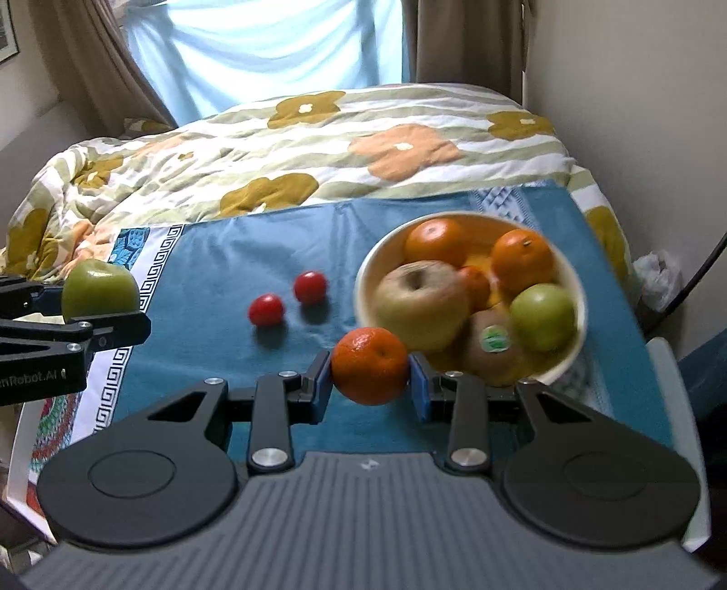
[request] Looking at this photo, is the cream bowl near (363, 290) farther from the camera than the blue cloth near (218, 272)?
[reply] no
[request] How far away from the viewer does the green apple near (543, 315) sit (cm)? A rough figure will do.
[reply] It's 23 centimetres away.
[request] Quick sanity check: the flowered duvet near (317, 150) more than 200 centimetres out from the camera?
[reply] no
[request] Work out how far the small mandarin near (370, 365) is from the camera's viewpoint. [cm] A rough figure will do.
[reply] Somewhere near 13 centimetres.
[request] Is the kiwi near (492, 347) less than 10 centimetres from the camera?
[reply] no
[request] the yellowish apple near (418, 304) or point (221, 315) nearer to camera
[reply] Closer: the yellowish apple near (418, 304)
